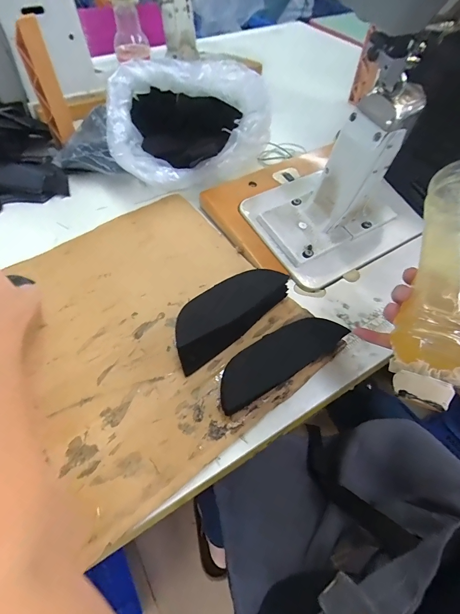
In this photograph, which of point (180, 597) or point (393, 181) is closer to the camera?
point (393, 181)

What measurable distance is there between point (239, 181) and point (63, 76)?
1.653 feet

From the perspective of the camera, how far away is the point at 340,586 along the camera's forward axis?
25.1 cm

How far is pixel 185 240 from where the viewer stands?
0.478m

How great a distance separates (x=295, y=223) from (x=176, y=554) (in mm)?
982

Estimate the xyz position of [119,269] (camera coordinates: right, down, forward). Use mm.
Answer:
(-147, -50, 441)

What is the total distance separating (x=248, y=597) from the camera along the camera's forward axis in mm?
389

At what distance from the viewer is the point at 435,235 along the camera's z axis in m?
0.326

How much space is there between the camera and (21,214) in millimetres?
505

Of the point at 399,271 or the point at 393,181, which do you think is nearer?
the point at 399,271

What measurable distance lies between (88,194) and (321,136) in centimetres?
56.3

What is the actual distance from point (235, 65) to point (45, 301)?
18.00 inches

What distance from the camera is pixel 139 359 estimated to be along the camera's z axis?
0.364m

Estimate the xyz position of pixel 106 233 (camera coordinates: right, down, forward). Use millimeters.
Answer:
(-178, -105, 475)

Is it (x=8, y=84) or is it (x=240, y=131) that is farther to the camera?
(x=8, y=84)

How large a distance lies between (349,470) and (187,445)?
1.028 ft

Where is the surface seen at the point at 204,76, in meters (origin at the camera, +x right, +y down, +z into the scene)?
(-0.039, -0.354, 0.505)

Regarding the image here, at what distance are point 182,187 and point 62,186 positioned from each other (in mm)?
199

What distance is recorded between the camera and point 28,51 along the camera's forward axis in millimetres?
461

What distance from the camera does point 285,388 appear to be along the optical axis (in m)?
0.348

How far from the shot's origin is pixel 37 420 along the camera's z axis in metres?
0.322

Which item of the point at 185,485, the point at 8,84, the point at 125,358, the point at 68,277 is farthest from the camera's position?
the point at 8,84

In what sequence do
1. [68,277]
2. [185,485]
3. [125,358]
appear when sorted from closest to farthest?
[185,485]
[125,358]
[68,277]
